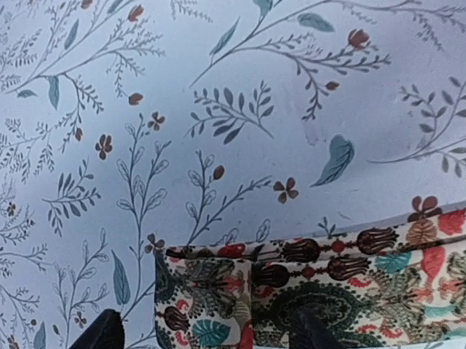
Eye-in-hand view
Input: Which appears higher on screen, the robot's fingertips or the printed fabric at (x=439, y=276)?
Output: the printed fabric at (x=439, y=276)
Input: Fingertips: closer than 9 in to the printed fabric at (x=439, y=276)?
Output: yes
